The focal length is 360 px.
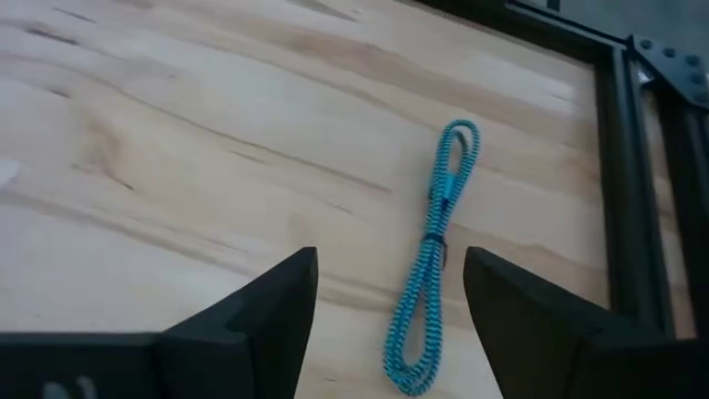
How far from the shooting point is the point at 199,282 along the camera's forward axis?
0.574 ft

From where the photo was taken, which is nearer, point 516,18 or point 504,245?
point 504,245

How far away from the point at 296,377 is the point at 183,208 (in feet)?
0.435

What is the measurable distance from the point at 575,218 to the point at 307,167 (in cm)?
17.1

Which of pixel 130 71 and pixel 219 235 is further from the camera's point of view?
pixel 130 71

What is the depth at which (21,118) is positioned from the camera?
0.194 m

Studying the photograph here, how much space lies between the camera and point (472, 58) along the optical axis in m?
0.281

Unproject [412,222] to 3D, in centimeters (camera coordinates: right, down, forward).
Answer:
(3.4, 1.1, 20.9)

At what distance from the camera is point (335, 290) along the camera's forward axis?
0.605 ft

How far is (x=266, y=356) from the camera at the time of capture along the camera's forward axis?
66mm

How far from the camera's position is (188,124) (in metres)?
0.212

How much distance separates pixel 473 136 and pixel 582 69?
0.145m

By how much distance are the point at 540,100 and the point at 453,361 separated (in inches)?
8.02

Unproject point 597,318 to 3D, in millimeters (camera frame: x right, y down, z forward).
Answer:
(43, 21, 64)

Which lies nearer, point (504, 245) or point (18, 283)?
point (18, 283)

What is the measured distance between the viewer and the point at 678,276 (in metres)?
0.211

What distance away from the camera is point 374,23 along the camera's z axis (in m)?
0.280
